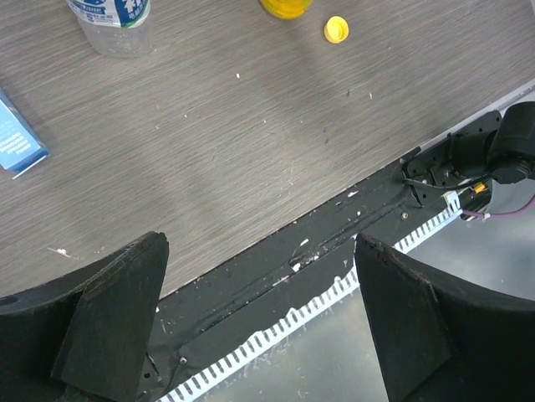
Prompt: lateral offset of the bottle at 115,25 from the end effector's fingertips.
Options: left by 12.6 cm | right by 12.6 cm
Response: left by 12.6 cm

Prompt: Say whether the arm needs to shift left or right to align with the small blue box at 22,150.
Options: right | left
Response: left

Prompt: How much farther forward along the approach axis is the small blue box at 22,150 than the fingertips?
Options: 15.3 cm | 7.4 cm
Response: 15.3 cm

